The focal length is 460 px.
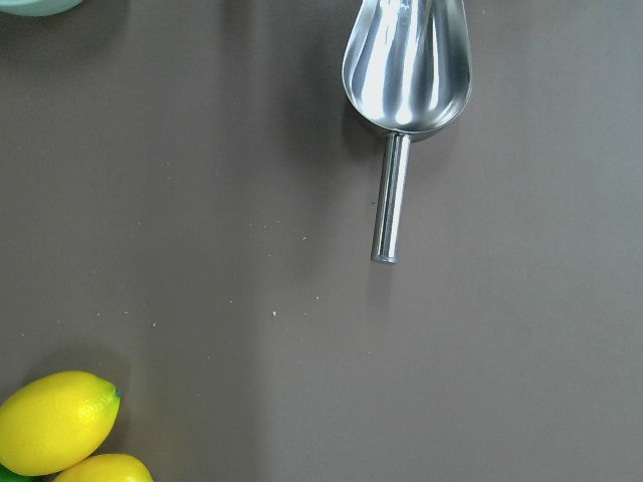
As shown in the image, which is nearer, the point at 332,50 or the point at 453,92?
the point at 453,92

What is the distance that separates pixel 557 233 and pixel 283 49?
27.5 centimetres

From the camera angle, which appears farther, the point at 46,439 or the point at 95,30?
the point at 95,30

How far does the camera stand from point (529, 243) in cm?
38.8

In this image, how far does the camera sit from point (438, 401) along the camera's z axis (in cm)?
38.3

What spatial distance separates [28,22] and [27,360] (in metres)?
0.28

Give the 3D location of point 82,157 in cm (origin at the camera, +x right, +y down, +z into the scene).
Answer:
(-19.7, -6.8, 38.1)

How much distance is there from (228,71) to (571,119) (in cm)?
29.0

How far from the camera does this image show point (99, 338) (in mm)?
378

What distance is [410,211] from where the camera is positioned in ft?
1.27

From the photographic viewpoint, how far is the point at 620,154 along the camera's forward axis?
0.39 meters

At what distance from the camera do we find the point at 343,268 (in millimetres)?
384

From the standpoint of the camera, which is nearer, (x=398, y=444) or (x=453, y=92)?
(x=453, y=92)

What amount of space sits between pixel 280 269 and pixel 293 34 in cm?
19.6

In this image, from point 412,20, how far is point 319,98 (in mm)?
96

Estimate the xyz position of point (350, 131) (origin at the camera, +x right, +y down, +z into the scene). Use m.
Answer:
(0.023, -0.090, 0.387)

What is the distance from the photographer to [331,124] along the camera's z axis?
0.39 m

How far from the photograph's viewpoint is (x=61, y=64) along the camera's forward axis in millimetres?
383

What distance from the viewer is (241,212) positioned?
1.256ft

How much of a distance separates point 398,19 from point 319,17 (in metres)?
0.07

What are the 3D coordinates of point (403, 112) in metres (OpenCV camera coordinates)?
(0.063, -0.100, 0.365)
